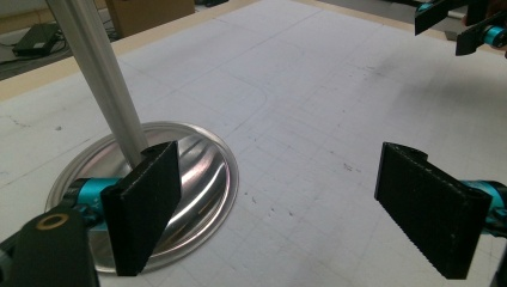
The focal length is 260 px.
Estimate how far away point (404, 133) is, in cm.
27.2
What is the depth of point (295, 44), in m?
0.41
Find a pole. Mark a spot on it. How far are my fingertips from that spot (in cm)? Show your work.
Where the fingertips would meet: pixel (275, 160), depth ≈ 11.4 cm
Pole: pixel (98, 78), depth ≈ 14.1 cm
Ahead = object depth - fingertip depth = 14.1 - 11.4 = 2.7 cm
Right of the fingertips ≈ -9.4 cm
Down from the fingertips ≈ -4.3 cm
Straight-line distance = √(ahead² + right² + down²) = √(2.7² + (-9.4)² + (-4.3)²) = 10.7 cm
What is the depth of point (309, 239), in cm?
18.6
